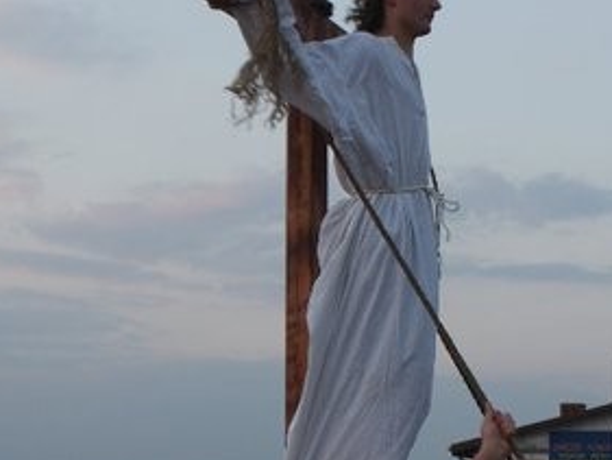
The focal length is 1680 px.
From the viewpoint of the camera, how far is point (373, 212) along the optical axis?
4993 millimetres

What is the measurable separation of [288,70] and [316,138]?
0.41 meters

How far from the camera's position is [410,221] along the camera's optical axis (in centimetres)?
516

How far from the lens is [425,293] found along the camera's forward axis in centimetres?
512

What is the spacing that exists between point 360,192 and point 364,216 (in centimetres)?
10

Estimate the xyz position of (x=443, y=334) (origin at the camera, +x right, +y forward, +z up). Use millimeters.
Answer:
(388, 4740, -295)

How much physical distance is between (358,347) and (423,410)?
30 centimetres

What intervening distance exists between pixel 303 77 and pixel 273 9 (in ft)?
0.71

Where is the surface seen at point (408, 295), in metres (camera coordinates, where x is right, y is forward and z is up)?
(0.31, 5.09, -0.20)

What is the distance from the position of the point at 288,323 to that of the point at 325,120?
0.68m

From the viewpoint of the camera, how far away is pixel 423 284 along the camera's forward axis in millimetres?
5165

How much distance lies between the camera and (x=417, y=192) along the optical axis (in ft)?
17.2

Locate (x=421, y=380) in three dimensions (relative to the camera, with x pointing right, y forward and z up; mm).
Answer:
(352, 5104, -457)

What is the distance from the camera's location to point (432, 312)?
15.9 ft

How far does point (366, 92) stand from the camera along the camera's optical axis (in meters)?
5.20

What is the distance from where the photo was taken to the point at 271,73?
16.4 feet

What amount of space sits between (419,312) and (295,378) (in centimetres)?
45

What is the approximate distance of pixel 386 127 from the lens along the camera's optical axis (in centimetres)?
523
